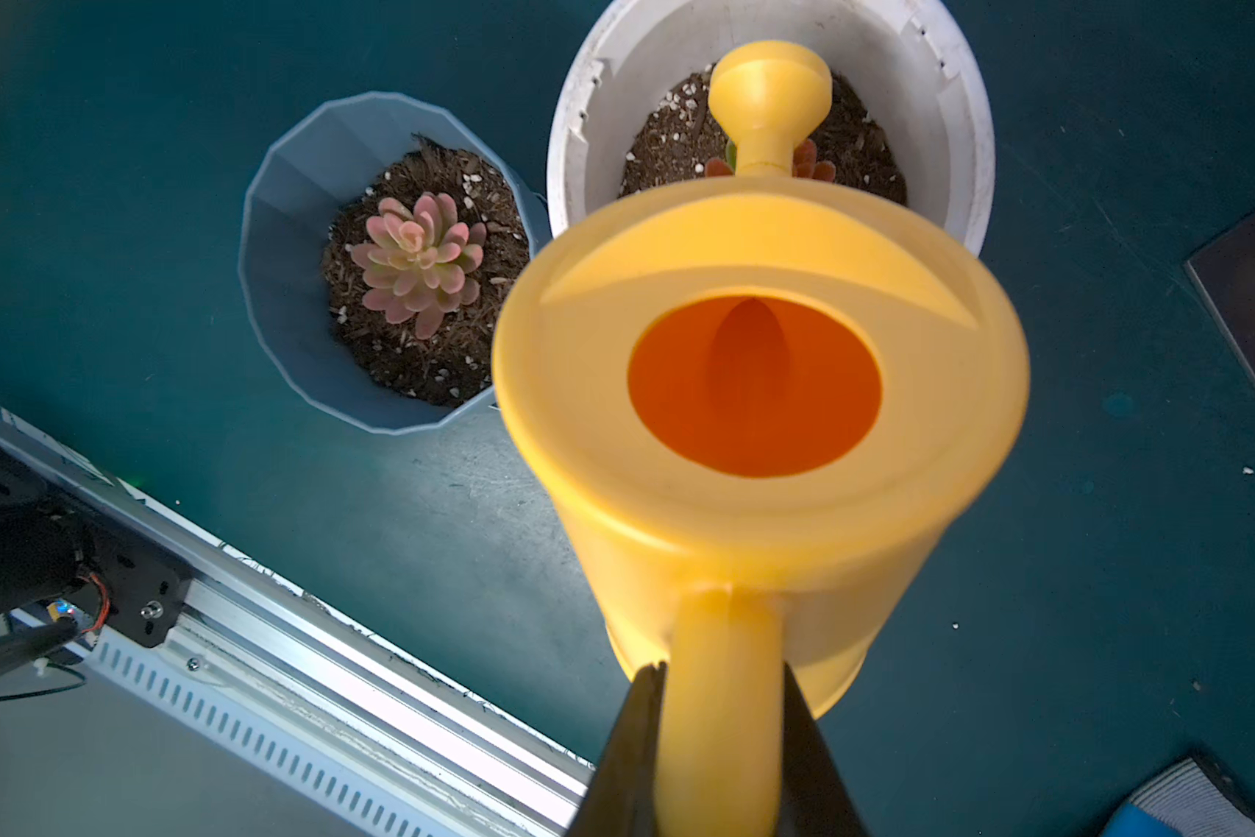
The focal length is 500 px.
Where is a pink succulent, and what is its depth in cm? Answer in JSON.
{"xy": [421, 255], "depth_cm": 23.8}
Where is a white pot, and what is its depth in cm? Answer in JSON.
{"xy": [897, 47], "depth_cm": 20.0}
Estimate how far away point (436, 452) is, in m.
0.365
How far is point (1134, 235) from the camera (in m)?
0.316
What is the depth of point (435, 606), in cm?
37.8
